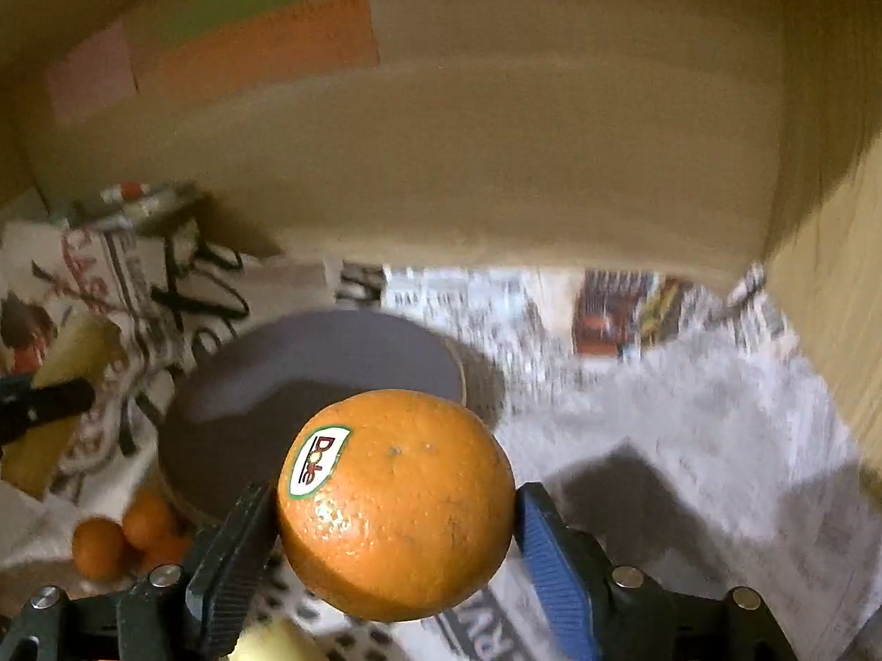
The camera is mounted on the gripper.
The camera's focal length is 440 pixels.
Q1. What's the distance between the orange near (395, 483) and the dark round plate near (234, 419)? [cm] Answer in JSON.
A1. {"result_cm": 20.3}

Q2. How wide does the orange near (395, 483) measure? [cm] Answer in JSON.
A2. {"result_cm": 5.9}

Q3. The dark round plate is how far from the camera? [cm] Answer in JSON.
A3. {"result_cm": 27.2}

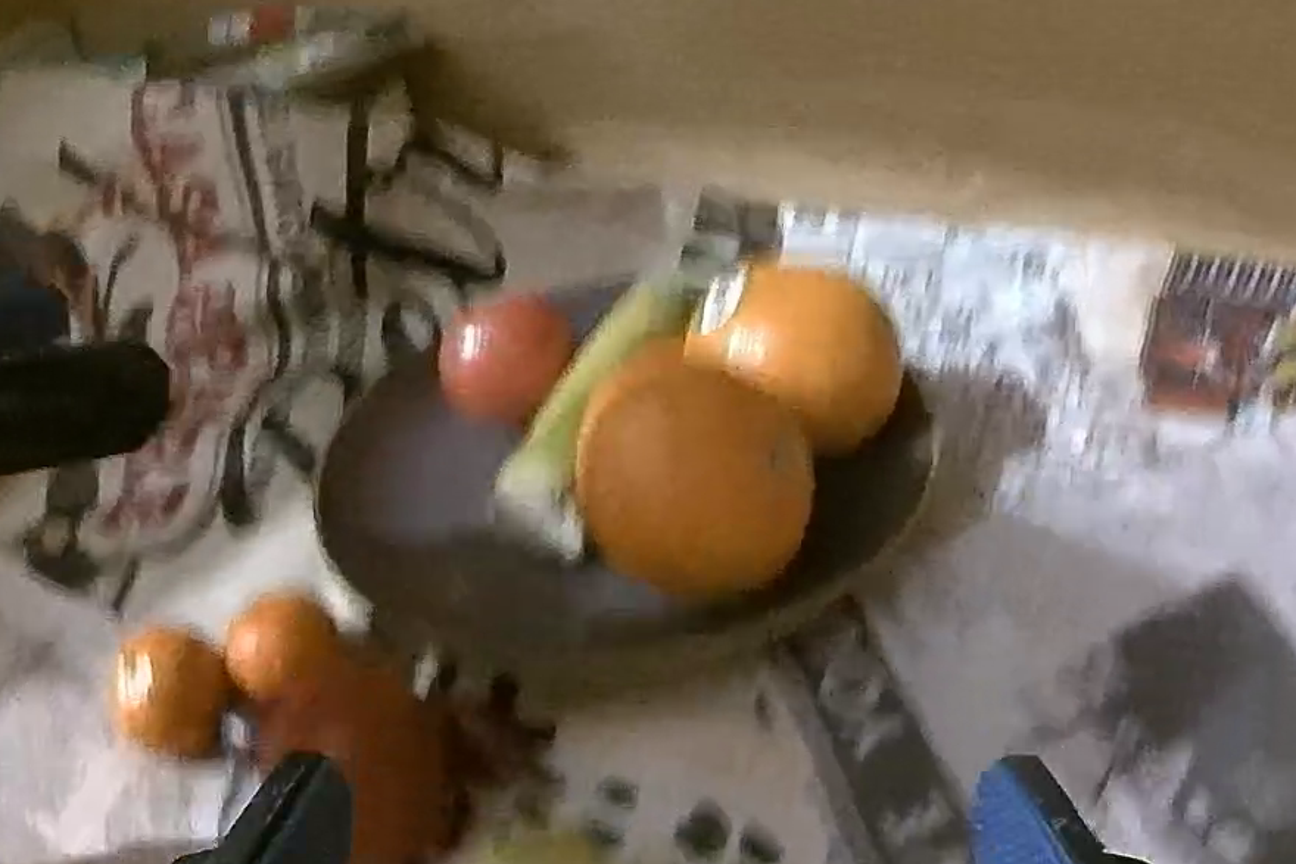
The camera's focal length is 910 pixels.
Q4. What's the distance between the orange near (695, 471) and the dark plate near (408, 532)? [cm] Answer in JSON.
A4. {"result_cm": 10.6}

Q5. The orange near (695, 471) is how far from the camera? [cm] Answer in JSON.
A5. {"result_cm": 20.2}

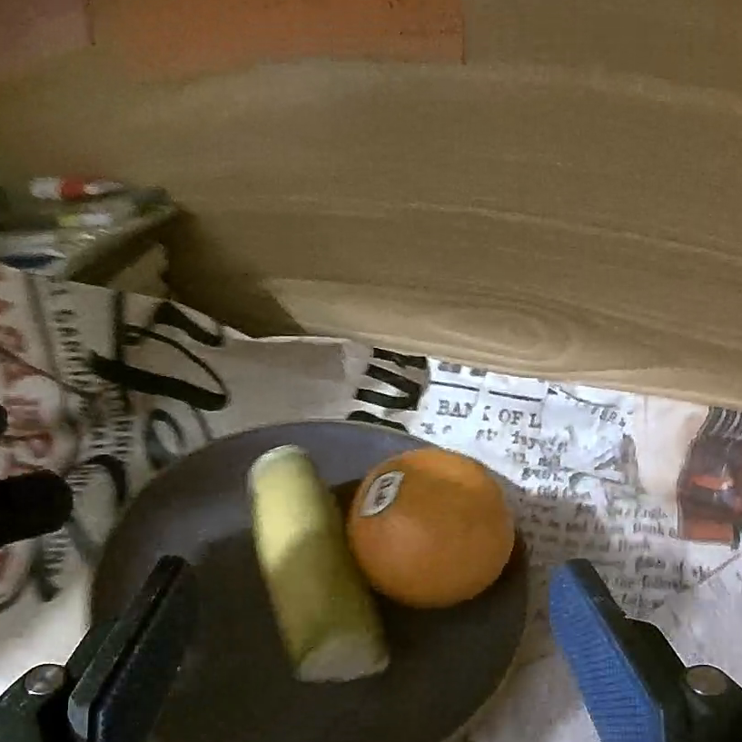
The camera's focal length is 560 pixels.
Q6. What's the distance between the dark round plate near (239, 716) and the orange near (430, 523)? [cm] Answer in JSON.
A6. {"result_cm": 10.5}

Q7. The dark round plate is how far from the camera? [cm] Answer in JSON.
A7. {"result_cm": 19.0}

